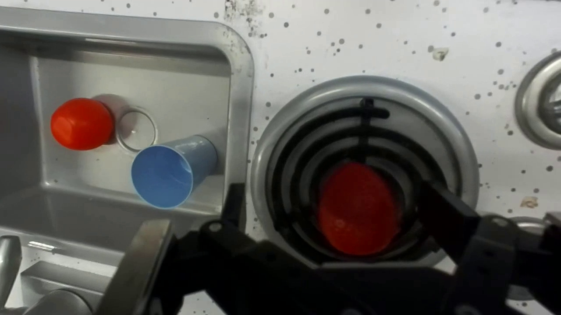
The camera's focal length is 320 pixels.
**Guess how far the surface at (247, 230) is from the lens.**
9.2 in

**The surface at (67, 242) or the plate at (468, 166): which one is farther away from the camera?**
The surface at (67, 242)

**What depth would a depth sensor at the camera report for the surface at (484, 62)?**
7.2 in

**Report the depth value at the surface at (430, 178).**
7.8 in

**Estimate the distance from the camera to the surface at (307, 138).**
8.2 in

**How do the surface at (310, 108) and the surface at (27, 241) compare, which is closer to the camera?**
The surface at (310, 108)

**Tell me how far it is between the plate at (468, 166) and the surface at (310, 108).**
3.9 in

